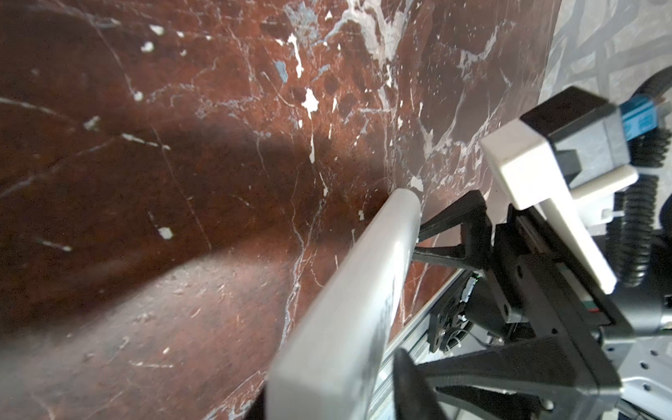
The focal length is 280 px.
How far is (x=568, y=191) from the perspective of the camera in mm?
120

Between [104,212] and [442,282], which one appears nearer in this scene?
[104,212]

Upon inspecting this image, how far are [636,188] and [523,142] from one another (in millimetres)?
60

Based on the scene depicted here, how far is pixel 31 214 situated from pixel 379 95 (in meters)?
0.161

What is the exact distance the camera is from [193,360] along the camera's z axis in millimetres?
130

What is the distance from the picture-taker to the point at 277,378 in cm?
6.5

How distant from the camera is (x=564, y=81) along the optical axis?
500 millimetres

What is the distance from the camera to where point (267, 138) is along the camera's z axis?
127 millimetres

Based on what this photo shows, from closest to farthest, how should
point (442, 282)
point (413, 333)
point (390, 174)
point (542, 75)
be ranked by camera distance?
point (390, 174) < point (413, 333) < point (442, 282) < point (542, 75)

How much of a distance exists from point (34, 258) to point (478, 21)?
0.317m

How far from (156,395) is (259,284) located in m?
0.058

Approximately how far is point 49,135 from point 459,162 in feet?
0.990

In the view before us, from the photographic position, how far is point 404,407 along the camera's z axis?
2.78 inches

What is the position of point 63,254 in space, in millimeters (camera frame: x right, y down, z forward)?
(-83, 13, 89)

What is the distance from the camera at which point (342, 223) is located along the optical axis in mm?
180

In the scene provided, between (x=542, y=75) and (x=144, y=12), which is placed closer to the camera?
(x=144, y=12)

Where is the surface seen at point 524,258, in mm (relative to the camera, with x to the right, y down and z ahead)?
(109, 26, 157)

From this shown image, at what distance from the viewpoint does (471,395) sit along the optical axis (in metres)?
0.149

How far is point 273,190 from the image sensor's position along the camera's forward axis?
0.447ft

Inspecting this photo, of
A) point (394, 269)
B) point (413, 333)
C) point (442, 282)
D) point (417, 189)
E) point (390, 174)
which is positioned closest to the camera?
point (394, 269)

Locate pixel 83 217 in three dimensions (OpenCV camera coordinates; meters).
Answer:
(-0.078, 0.002, 0.090)

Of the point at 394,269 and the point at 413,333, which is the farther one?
the point at 413,333

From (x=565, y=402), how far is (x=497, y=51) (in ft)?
0.994
